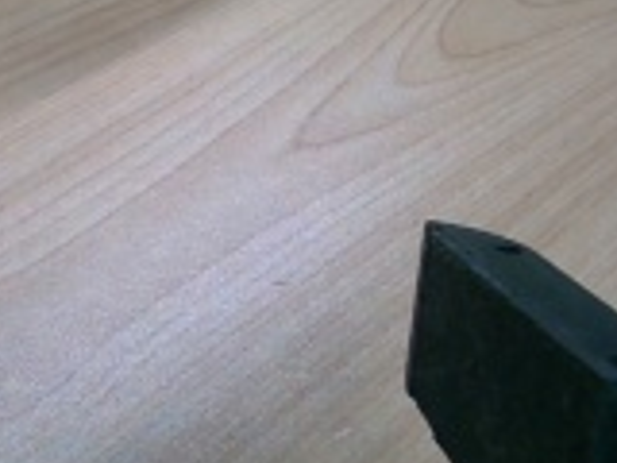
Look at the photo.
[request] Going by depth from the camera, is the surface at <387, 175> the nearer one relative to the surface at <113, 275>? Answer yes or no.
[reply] no
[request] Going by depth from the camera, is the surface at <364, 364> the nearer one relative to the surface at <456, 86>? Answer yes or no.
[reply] yes
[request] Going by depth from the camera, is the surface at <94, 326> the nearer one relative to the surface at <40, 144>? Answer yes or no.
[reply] yes
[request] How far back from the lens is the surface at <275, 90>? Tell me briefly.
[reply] From the lens, the surface at <275, 90> is about 17.7 cm away.
